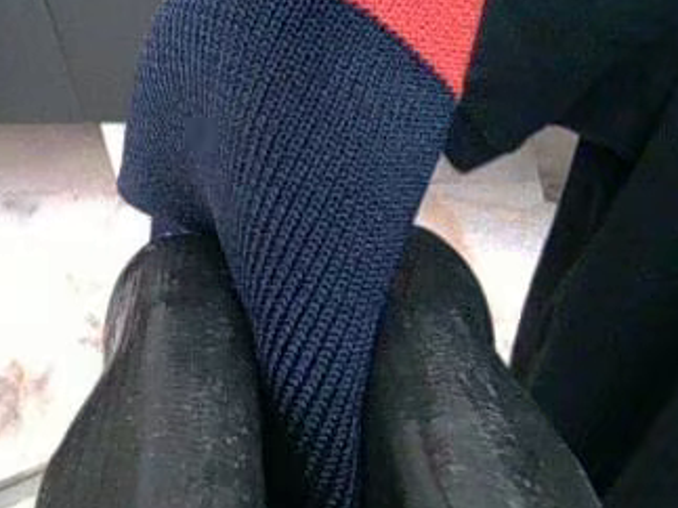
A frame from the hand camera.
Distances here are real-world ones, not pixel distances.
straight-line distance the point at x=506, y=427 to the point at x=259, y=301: 21 mm
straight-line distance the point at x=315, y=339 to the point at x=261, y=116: 19 mm
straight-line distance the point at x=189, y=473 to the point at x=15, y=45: 898 mm
